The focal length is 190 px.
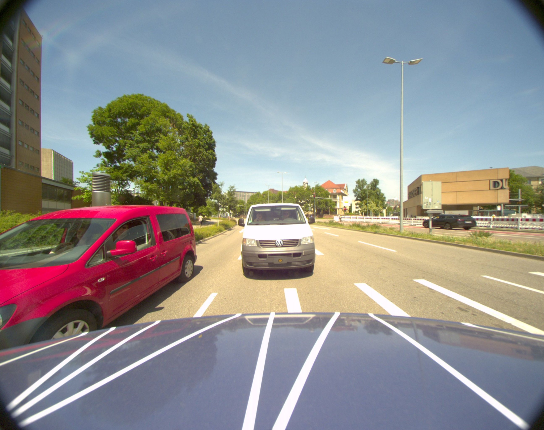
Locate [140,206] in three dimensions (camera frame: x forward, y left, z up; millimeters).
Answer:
(34529, 23892, 1834)

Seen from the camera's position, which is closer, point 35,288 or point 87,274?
point 35,288

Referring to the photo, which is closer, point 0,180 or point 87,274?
point 87,274

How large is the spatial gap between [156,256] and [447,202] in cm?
3719

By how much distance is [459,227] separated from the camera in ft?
56.0

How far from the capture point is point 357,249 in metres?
8.88

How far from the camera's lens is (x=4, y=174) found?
1376 cm

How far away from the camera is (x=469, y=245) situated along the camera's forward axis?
28.9 feet

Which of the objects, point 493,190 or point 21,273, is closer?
point 21,273

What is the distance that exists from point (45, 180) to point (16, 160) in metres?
26.6

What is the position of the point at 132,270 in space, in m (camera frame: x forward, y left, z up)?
(2.85, 2.09, -0.79)

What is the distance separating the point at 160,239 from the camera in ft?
12.4

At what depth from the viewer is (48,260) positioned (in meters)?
3.04

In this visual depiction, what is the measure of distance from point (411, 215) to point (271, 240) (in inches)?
1648

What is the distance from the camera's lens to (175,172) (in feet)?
29.7

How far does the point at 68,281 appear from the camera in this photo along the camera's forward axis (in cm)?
205

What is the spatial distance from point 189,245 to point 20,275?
2.73 m

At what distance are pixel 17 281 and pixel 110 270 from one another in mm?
804

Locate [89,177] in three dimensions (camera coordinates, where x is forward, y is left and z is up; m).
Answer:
(15.35, 14.75, 3.14)

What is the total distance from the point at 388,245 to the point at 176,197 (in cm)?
1090

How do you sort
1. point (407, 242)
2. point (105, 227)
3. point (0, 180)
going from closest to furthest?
point (105, 227)
point (407, 242)
point (0, 180)

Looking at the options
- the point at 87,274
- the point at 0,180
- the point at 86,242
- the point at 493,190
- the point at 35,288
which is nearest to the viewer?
the point at 35,288

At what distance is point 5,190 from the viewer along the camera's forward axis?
13.8m
